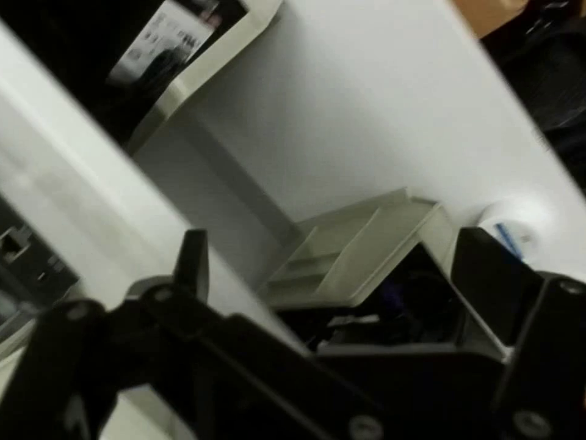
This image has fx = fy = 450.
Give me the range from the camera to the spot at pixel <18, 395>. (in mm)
Depth: 75 millimeters.
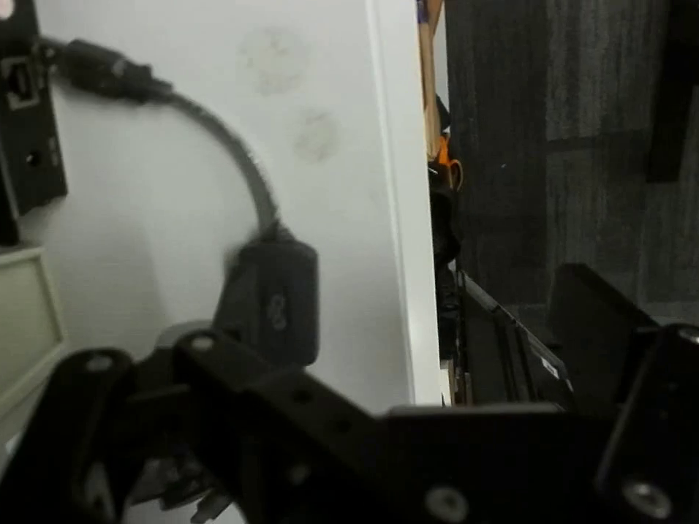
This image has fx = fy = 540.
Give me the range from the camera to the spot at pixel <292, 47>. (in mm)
Depth: 182 millimeters.
